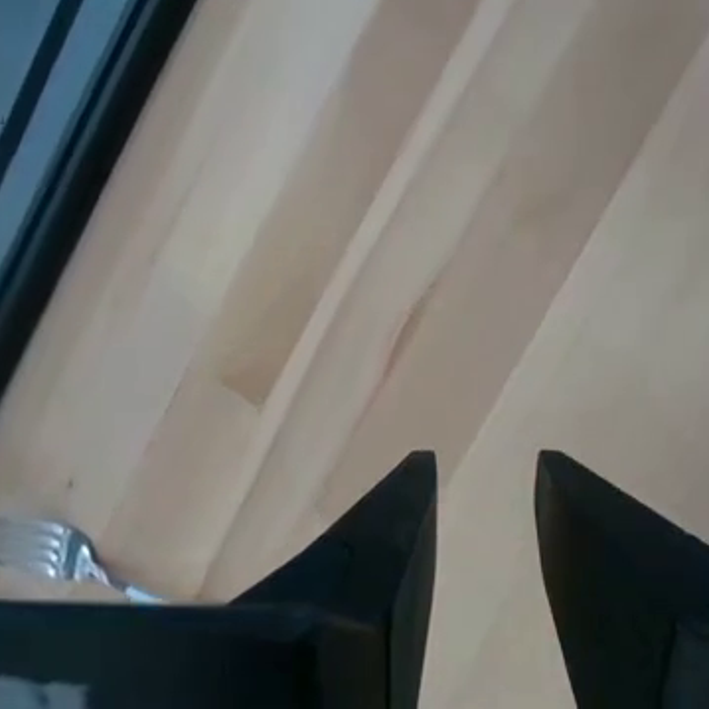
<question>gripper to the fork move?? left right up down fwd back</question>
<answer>left: 0.211 m, down: 0.152 m and forward: 0.183 m</answer>
